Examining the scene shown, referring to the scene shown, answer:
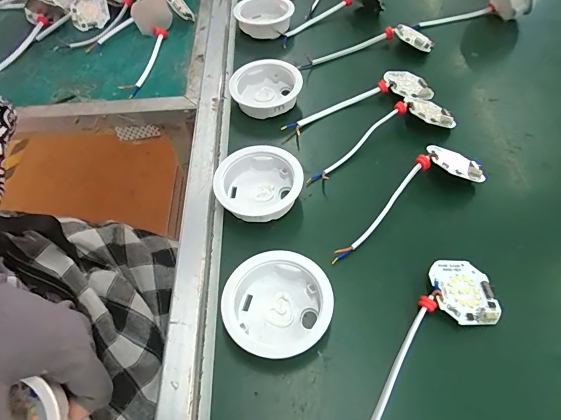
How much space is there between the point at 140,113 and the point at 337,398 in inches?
13.70

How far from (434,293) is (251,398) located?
14.2cm

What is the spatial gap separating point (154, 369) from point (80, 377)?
13.5 cm

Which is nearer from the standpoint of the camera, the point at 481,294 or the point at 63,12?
the point at 481,294

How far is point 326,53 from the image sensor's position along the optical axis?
1.473 ft

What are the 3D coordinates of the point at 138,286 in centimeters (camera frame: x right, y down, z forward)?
(-14.8, 8.0, 40.7)

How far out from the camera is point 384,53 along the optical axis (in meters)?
0.462

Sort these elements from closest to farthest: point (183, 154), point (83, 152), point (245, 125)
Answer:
1. point (245, 125)
2. point (183, 154)
3. point (83, 152)

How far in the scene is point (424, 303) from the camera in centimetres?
26.8

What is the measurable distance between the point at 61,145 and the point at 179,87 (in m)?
1.099

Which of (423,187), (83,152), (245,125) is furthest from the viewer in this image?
(83,152)

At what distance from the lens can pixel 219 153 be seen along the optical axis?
1.212 feet

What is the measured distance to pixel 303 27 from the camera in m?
0.499

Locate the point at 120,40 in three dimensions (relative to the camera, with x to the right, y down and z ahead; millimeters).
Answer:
(-206, -219, 503)

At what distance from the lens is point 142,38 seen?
1.650ft

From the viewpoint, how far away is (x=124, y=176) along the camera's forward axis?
4.565 ft

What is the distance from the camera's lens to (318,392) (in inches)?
9.69

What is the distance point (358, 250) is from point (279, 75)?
21.4cm

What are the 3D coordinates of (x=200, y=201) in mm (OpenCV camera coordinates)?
(-68, -7, 330)

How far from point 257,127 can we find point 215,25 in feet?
0.601

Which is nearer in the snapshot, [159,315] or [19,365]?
[19,365]

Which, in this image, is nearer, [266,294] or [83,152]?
[266,294]

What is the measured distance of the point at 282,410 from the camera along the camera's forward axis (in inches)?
9.52
